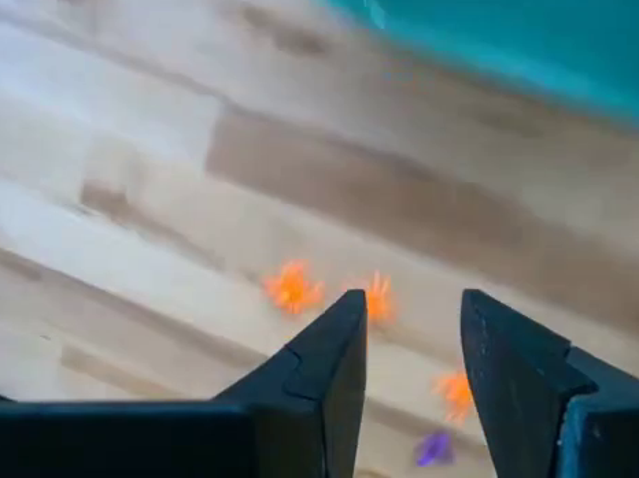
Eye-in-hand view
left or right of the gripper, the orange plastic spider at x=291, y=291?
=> left
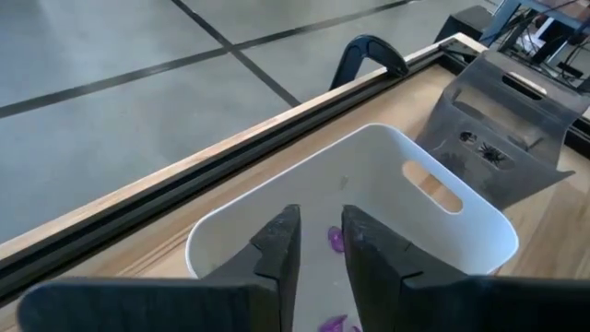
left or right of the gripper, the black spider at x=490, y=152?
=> right
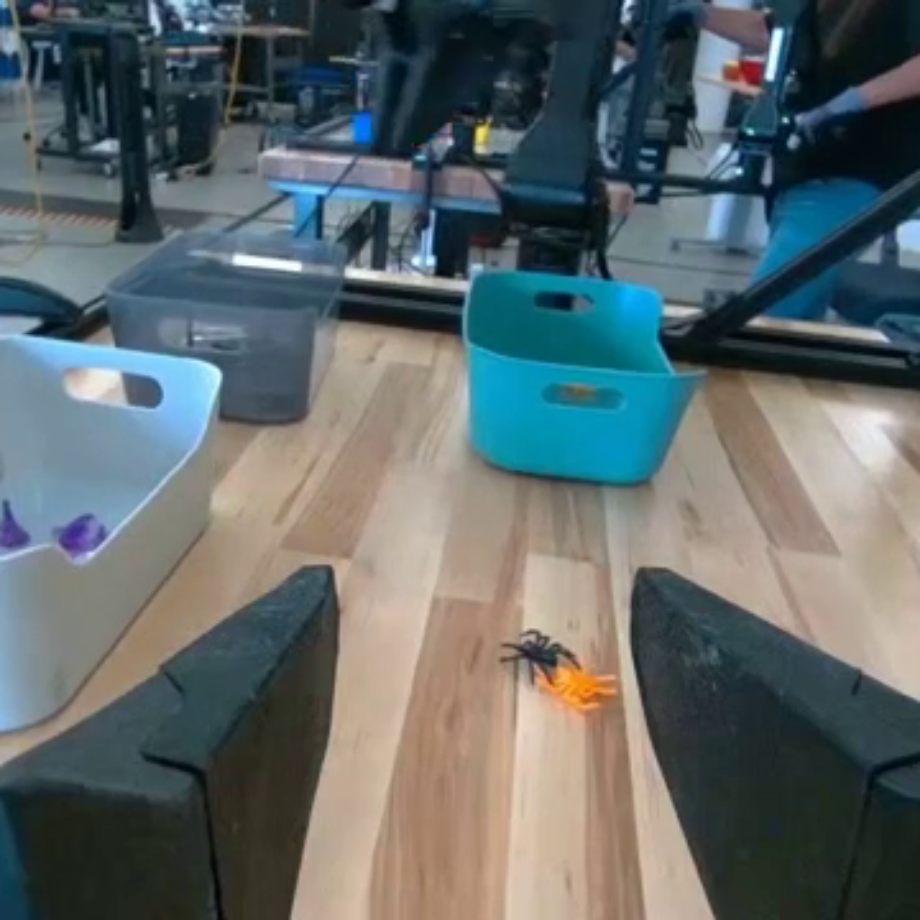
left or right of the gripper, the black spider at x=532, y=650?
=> right
